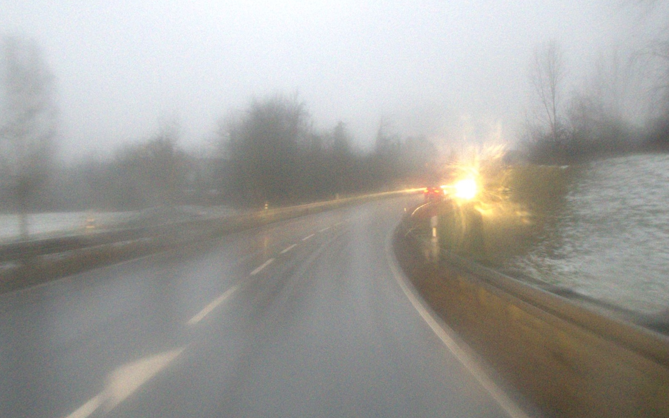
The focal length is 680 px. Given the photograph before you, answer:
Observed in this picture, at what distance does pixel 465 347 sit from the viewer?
7752 millimetres

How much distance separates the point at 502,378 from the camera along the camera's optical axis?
6.63 meters

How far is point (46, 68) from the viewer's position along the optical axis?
2210 cm

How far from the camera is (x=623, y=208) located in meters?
24.5

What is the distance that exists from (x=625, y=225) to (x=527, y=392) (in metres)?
19.5

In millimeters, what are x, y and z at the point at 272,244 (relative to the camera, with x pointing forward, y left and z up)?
(40476, 3709, -2036)

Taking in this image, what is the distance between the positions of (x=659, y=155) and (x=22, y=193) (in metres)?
22.7

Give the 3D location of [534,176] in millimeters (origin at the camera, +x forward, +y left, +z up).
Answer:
(34422, -10101, 1570)

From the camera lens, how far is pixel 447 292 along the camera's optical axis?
13.4m

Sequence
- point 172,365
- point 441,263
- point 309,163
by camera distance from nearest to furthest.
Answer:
point 172,365, point 441,263, point 309,163

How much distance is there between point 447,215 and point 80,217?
882 cm

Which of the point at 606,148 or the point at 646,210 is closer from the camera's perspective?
the point at 646,210

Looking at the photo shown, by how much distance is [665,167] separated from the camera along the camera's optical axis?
82.6 ft

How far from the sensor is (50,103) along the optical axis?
21501 mm

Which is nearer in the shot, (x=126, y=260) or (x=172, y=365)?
(x=172, y=365)

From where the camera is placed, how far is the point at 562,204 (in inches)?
1020

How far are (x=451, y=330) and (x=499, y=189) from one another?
111 feet

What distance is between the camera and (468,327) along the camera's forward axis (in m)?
9.27

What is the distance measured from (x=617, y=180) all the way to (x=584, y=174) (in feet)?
6.39

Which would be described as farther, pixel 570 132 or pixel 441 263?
pixel 570 132

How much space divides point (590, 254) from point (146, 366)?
65.9 feet

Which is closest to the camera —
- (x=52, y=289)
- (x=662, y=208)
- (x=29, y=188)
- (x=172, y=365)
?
(x=172, y=365)

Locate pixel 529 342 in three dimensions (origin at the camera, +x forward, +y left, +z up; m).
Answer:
(8.25, -2.36, -1.54)
